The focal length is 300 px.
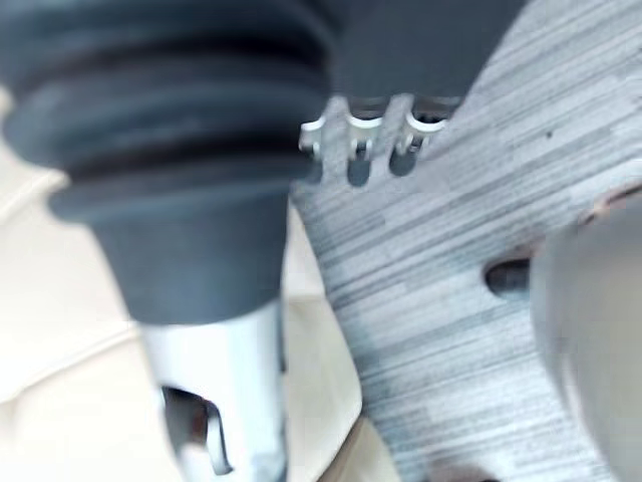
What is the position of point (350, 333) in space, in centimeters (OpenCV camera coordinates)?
(7.5, 15.9, 58.8)

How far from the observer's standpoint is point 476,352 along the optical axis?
1.685ft

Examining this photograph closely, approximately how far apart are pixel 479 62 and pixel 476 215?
51.4 centimetres

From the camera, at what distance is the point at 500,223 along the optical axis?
503 mm

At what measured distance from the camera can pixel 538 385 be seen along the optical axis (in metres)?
0.480

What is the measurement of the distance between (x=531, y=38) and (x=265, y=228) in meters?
0.684

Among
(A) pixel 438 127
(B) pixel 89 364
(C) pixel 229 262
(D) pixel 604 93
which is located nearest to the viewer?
(C) pixel 229 262

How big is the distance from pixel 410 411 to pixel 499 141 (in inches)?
19.42

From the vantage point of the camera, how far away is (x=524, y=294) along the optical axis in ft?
1.587

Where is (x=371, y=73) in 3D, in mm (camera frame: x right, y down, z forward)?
(13, -38, 64)

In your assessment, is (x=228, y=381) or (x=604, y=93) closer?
(x=228, y=381)

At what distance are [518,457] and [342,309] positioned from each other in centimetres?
36.8

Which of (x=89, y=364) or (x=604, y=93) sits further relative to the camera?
(x=604, y=93)

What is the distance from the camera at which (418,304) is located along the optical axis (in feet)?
1.795

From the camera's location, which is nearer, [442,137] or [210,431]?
[210,431]

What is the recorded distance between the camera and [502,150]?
1.666ft

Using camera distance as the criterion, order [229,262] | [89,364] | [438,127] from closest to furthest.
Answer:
1. [229,262]
2. [438,127]
3. [89,364]

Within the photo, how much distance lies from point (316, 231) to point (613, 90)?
0.527m

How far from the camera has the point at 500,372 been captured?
0.500m

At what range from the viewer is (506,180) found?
0.503 metres

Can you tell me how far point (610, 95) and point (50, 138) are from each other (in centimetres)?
68.4

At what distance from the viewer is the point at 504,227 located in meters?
0.500

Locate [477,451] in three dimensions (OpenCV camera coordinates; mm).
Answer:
(279, 335, 506)
